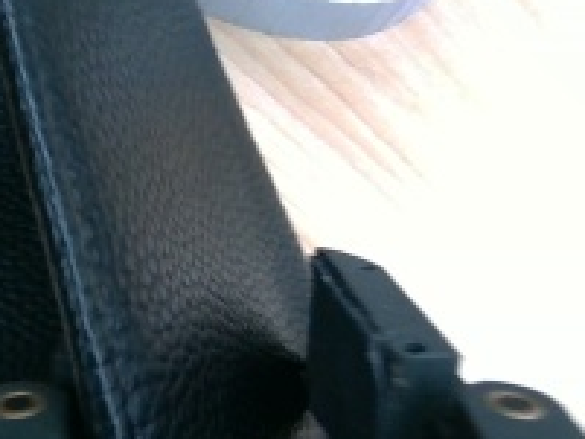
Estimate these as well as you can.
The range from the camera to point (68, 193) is 6.5 centimeters.
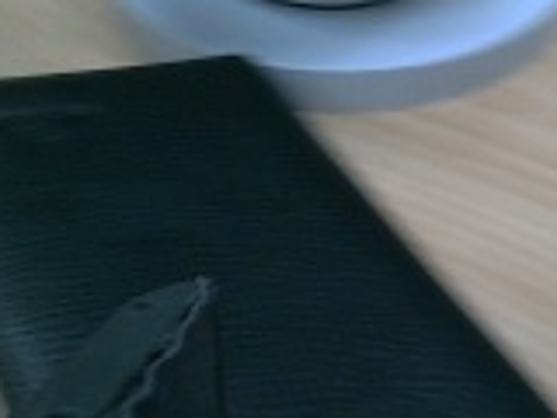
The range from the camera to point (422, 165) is 21.0 centimeters.
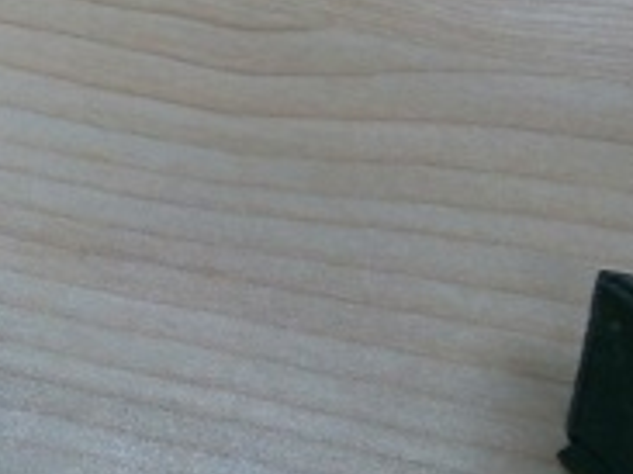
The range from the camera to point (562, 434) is 10.3 centimeters.
